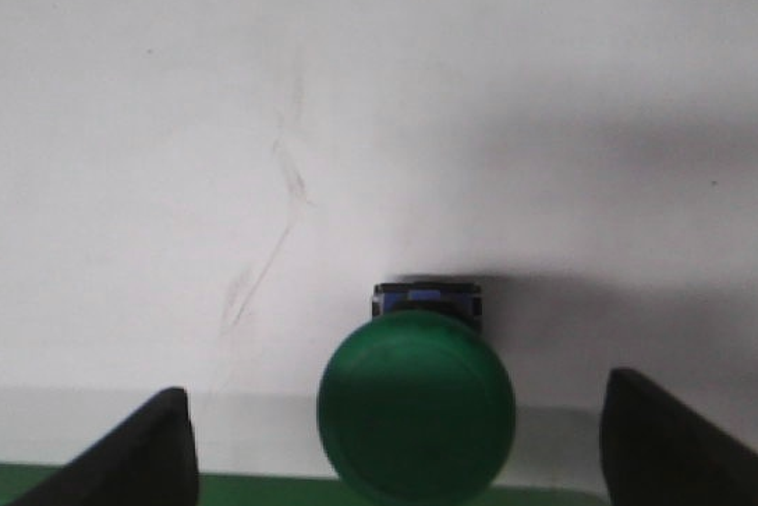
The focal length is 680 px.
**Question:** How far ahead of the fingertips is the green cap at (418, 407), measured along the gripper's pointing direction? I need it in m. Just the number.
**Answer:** 0.015

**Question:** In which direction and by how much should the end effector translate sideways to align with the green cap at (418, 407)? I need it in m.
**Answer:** right 0.002

